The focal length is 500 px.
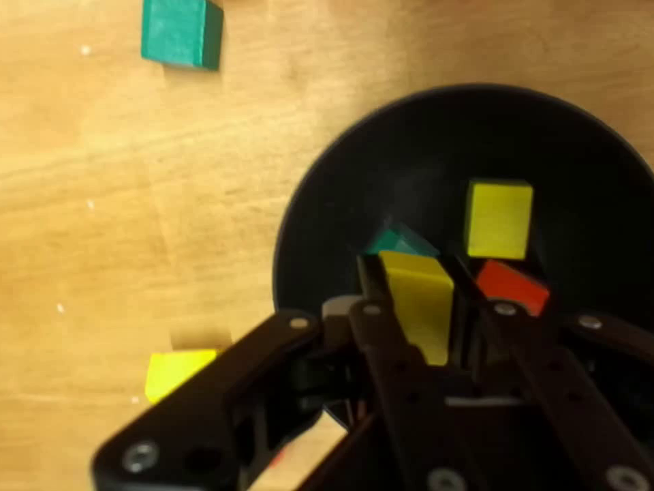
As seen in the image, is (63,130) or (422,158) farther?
(63,130)

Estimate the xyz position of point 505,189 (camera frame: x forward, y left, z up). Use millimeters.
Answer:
(238, -85, 26)

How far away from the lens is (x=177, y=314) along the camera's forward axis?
312 millimetres

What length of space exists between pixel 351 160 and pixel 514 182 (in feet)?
0.278

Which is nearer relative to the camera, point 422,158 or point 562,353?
point 562,353

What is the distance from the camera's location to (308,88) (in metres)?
0.272

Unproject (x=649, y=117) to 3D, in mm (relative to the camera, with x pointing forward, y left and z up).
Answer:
(248, -159, 63)

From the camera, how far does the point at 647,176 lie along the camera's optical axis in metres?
0.193

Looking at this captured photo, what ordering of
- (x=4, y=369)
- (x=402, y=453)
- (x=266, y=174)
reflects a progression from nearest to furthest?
1. (x=402, y=453)
2. (x=266, y=174)
3. (x=4, y=369)

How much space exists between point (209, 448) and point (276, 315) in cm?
4.3

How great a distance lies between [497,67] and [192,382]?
22.6 cm

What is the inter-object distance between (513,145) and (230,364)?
0.184m

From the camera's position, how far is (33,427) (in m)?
0.346

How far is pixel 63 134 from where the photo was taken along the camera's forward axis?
0.301 m

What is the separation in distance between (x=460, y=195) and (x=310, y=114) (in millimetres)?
92

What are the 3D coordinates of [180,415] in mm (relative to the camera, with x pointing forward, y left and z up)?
(89, 26, -30)

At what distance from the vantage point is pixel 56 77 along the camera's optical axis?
0.295m

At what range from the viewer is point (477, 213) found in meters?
0.243

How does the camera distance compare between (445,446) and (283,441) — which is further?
(283,441)

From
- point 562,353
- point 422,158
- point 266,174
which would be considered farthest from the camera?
point 266,174

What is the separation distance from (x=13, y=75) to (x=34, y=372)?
19.1 centimetres

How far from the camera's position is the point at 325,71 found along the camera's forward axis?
0.269 meters

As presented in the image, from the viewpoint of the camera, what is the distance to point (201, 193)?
29.4 centimetres
